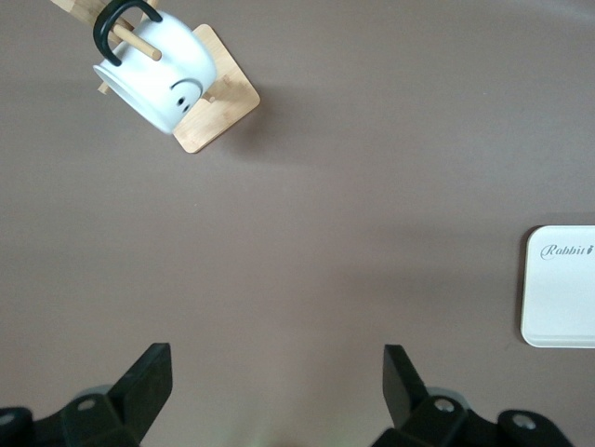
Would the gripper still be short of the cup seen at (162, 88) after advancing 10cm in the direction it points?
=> yes
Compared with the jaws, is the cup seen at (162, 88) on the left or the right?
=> Left.
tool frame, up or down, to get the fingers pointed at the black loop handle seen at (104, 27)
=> Move up.
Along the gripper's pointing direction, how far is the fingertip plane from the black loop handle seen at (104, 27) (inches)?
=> About 6.3in along the axis.
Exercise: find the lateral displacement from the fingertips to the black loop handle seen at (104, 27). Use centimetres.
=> That's 15.8cm left.
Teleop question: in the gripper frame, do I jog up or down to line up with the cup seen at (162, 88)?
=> The gripper should go up.
